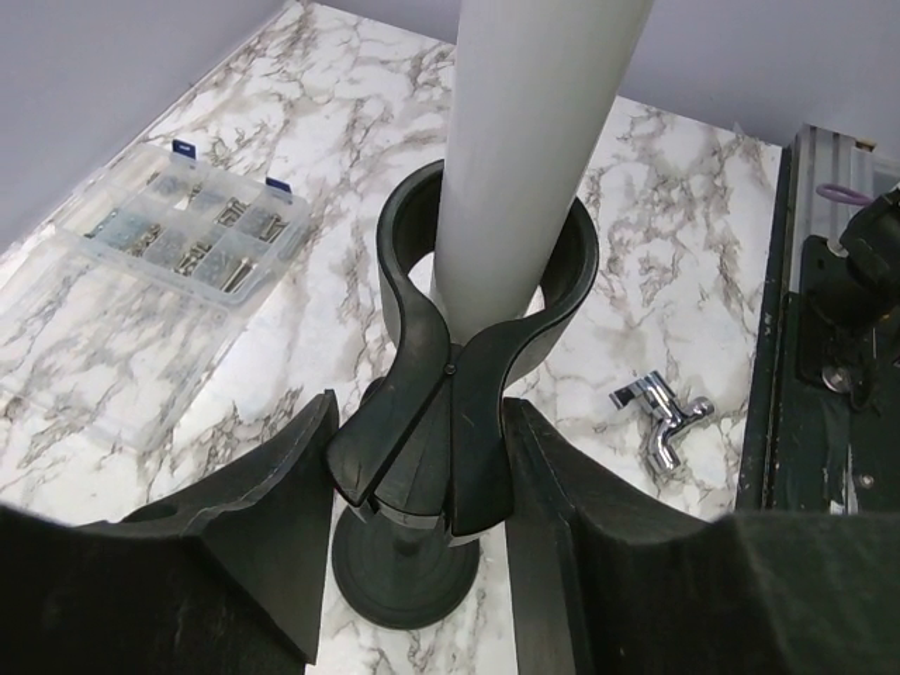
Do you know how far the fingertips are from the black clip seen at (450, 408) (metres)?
That's about 0.024 metres.
